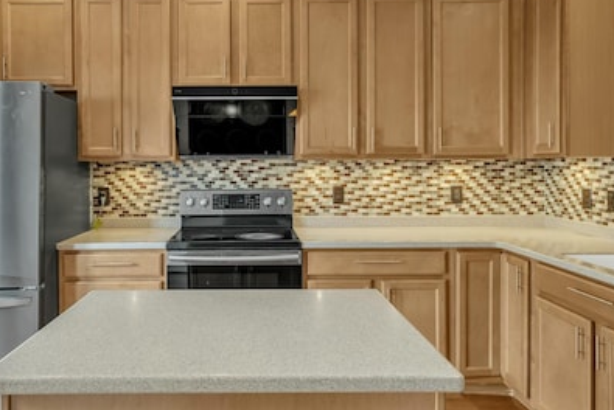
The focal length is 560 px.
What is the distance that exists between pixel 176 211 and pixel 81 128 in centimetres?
85

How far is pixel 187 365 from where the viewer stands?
1177mm

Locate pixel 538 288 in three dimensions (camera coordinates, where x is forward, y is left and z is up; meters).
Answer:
(3.01, -1.16, -0.41)

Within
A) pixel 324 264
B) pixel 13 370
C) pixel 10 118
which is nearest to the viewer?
pixel 13 370

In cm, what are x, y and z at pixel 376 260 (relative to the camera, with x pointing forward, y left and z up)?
(332, -39, -31)

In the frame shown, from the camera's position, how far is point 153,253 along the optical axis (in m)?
3.18

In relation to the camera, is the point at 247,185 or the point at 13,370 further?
the point at 247,185

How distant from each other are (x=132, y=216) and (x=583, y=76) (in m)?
2.84

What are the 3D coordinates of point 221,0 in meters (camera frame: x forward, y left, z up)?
(3.37, 0.54, 1.29)

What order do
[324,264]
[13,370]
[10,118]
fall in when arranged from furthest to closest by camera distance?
1. [324,264]
2. [10,118]
3. [13,370]

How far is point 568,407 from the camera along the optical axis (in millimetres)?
2768

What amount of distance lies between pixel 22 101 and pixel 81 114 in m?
0.55

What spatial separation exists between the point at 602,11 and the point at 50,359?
317 centimetres

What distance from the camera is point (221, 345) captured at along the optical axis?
132cm

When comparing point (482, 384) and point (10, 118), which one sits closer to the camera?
point (10, 118)

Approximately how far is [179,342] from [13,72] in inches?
106

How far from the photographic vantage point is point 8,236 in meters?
2.81

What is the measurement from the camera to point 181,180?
3.74 m

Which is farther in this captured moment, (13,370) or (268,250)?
(268,250)

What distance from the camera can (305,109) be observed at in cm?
350

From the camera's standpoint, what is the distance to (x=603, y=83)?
3.12 metres

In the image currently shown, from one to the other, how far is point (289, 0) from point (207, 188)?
1.35 meters

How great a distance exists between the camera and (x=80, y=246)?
3.07 metres
